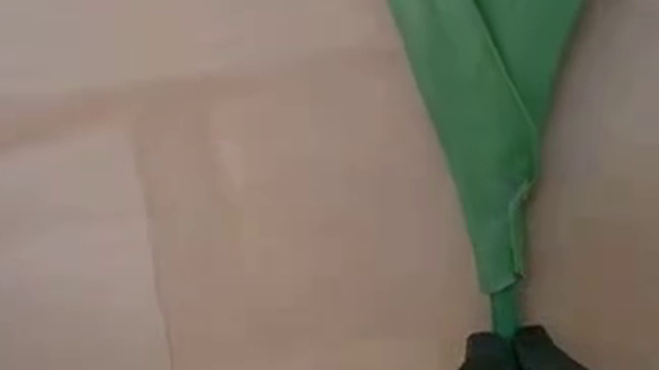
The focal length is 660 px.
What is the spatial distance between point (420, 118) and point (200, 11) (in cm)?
4.3

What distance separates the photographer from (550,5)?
9.9 centimetres

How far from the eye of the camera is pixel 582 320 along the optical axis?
97 mm

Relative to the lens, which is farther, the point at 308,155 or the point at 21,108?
the point at 21,108

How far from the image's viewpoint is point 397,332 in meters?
0.108

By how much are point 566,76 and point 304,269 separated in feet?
0.175

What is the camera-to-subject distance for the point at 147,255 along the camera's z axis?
0.408 ft

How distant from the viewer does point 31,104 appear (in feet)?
0.439

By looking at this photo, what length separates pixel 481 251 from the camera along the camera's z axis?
0.332ft

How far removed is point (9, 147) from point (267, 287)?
57mm

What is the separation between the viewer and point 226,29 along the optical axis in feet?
0.395

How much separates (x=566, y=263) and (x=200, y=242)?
63 mm

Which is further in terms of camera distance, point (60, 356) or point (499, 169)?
point (60, 356)

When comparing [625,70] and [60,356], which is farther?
[60,356]

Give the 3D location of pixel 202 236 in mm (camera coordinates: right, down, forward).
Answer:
(-22, 9, 121)

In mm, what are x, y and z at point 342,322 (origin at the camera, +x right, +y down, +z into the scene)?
(2, 23, 111)

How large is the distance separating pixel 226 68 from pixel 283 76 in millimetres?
11

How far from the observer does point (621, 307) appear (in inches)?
3.72

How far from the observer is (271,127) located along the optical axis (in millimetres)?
117

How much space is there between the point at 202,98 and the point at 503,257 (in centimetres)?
5.9

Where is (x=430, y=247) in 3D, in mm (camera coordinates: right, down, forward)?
(16, 10, 106)
